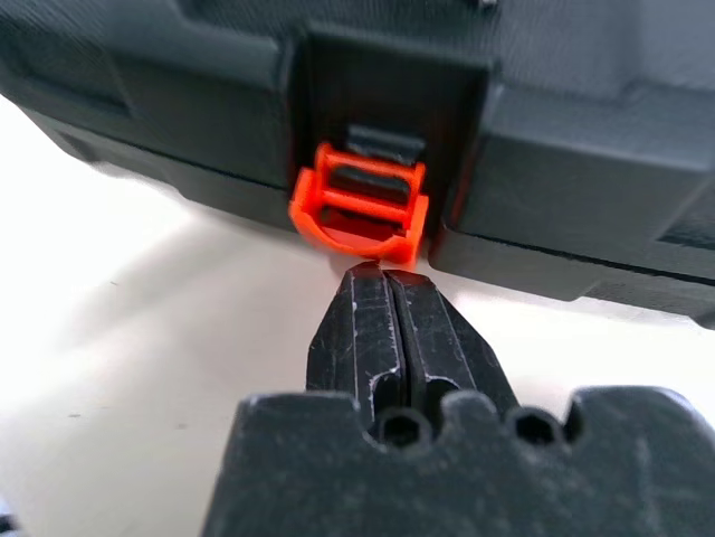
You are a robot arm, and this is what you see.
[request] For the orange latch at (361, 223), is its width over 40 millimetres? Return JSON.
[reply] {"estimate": false}
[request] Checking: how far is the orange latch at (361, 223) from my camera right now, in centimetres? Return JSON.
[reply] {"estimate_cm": 9.2}
